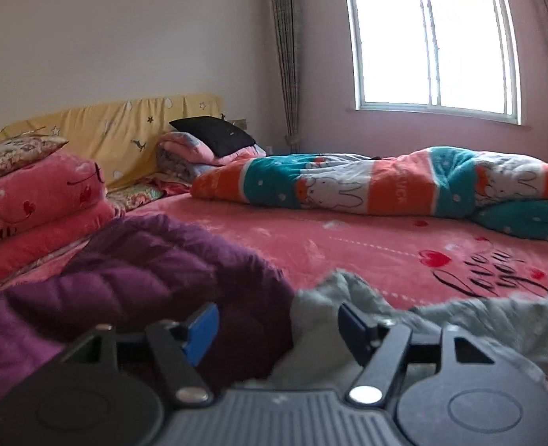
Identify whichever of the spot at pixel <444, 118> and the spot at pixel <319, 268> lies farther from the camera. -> The spot at pixel <444, 118>.
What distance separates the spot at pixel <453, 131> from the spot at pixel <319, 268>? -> 1.82 m.
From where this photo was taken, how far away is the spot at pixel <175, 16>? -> 1.45 m.
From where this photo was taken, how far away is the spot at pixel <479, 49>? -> 1.42 m.
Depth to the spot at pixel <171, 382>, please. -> 0.06 m.
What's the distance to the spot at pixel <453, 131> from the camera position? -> 1.74 m.
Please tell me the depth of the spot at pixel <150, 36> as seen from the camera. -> 1.37 m.
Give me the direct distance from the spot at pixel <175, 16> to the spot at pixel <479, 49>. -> 2.06 m.
